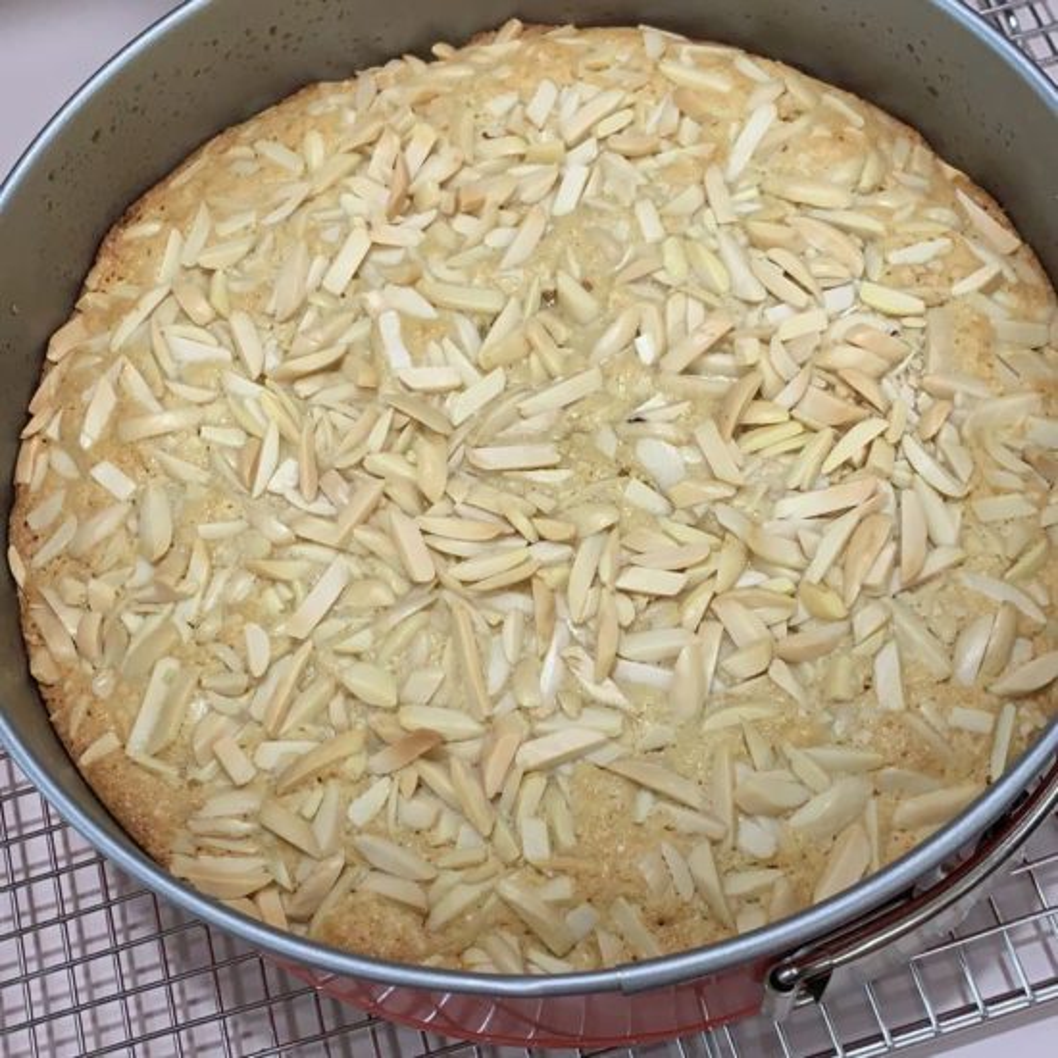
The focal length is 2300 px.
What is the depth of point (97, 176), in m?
0.569
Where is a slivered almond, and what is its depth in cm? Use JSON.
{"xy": [320, 601], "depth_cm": 51.2}
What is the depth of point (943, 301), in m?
0.531
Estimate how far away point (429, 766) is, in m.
0.496
